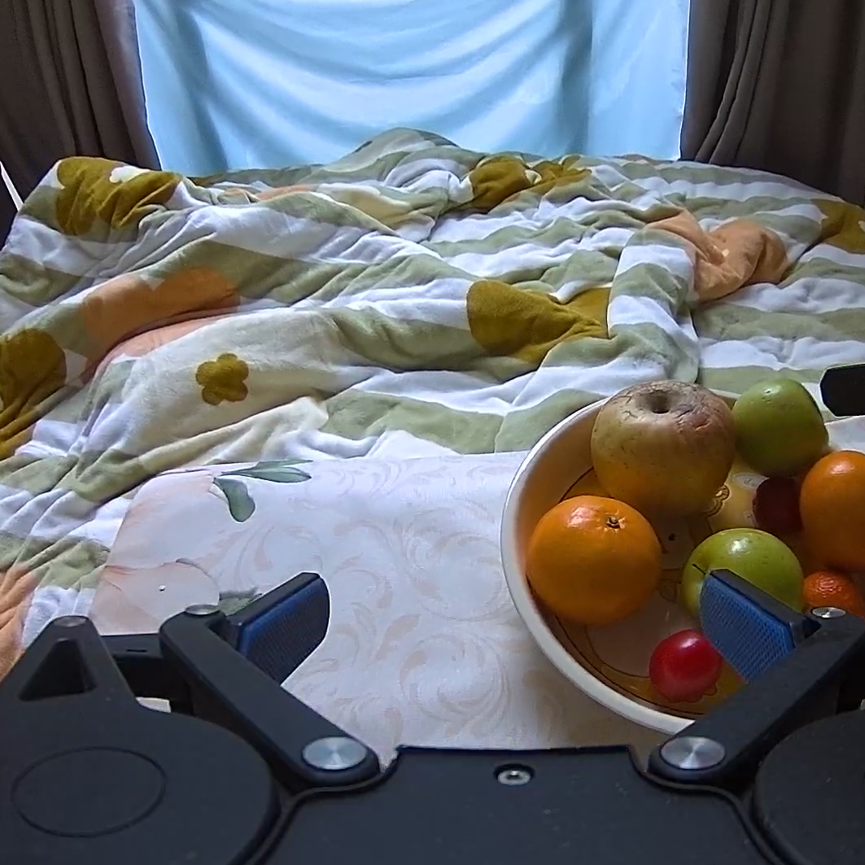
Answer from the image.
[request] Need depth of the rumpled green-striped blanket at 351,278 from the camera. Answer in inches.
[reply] 30.7 inches
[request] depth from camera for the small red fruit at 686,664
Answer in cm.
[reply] 22.2 centimeters
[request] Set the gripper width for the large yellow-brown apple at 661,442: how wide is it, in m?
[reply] 0.069 meters
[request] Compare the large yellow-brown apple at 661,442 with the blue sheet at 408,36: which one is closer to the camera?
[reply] the large yellow-brown apple
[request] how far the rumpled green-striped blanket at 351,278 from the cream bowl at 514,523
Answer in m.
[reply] 0.611 meters
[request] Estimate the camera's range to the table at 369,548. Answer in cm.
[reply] 30.2 centimeters
